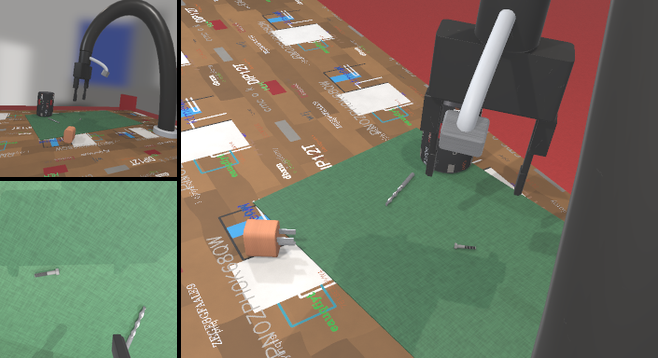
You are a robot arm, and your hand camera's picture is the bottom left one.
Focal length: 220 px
What depth would a depth sensor at the camera report for the bolt at (48,273) in cm? Roughly is fine.
Roughly 22 centimetres

the point at (33,189) vs the point at (70,286), which is further away
The point at (70,286)

In this picture, how far from the camera is the point at (97,252) in cm? Roughly is fine.
Roughly 22 centimetres

Can you estimate how far the point at (97,252) is from the point at (128,214) in cm? Roughly is fine.
Roughly 5 centimetres

Can you tell how far the point at (141,304) is from the camera in cm? Roughly is fine.
Roughly 25 centimetres

In this picture, how far from the camera is the point at (154,267) in cm? Roughly is fine.
Roughly 23 centimetres

Is the point at (166,273) less than 40 centimetres away from where the picture was taken?
Yes

what is distance of the point at (128,214) to the camera
Give it in cm. Roughly is fine.
Roughly 21 centimetres

